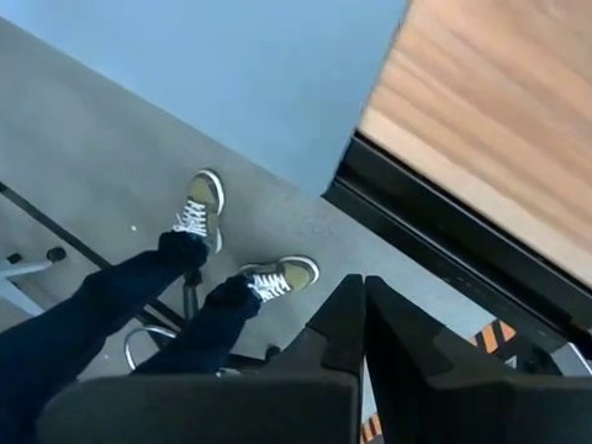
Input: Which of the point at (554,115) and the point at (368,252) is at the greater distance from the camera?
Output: the point at (368,252)
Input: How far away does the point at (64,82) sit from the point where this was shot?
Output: approx. 124.2 centimetres
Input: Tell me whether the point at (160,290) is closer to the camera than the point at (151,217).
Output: yes
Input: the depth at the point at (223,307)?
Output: approx. 105.7 centimetres
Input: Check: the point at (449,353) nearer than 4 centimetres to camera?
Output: no
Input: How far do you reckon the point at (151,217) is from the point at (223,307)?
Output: approx. 47.7 centimetres
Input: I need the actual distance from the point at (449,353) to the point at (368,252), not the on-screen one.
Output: approx. 97.2 centimetres
